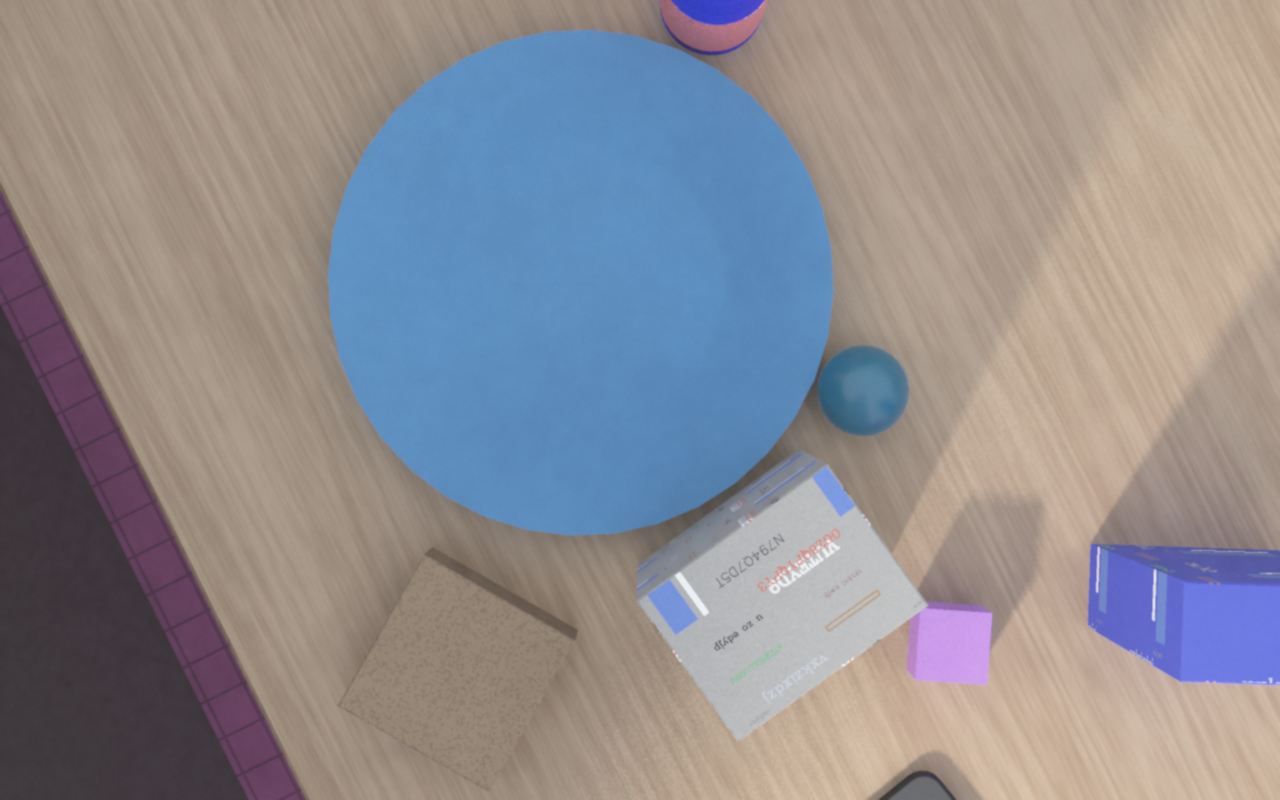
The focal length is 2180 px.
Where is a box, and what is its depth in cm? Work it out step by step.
Pixel: (774, 591)
Endpoints: (678, 659), (868, 523)
Apparent span = sqrt((868 - 678)^2 + (659 - 523)^2) = 234 px
True span ≈ 9.4 cm
Depth = focal length * true span / apparent span = 2180 * 9.4 / 234 = 87.6 cm
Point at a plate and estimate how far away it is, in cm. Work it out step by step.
Pixel: (580, 282)
Endpoints: (357, 167), (804, 398)
Apparent span = sqrt((804 - 357)^2 + (398 - 167)^2) = 503 px
True span ≈ 23.4 cm
Depth = focal length * true span / apparent span = 2180 * 23.4 / 503 = 101.4 cm
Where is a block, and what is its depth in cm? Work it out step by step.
Pixel: (950, 643)
Endpoints: (909, 639), (989, 645)
Apparent span = sqrt((989 - 909)^2 + (645 - 639)^2) = 80 px
True span ≈ 3.7 cm
Depth = focal length * true span / apparent span = 2180 * 3.7 / 80 = 100.8 cm
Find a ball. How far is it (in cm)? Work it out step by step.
Pixel: (863, 390)
Endpoints: (817, 391), (908, 391)
Apparent span = 908 - 817 = 91 px
True span ≈ 4.2 cm
Depth = focal length * true span / apparent span = 2180 * 4.2 / 91 = 100.6 cm
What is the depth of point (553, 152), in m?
1.032
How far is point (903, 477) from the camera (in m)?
1.038
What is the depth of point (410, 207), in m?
1.025
